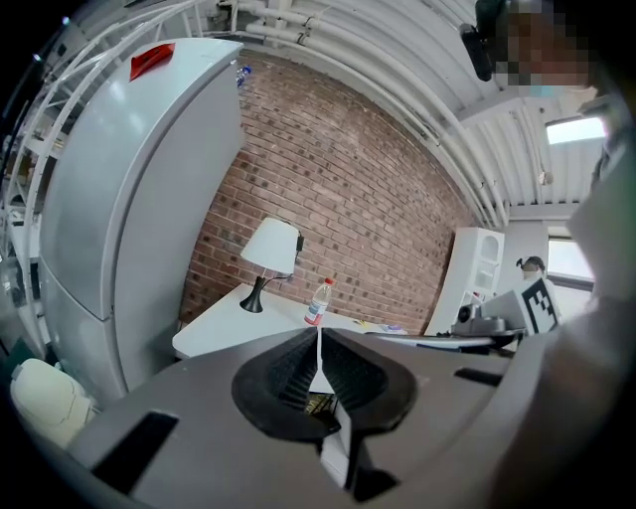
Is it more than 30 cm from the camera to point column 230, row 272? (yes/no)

Yes.

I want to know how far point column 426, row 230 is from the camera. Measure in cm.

Approx. 120.7 cm.

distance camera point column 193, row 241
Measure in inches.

Approx. 24.8 in.

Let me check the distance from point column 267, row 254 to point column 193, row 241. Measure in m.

Approx. 0.480 m.

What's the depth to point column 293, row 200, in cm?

Approx. 86.0 cm.

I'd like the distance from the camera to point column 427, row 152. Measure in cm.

Approx. 117.5 cm.

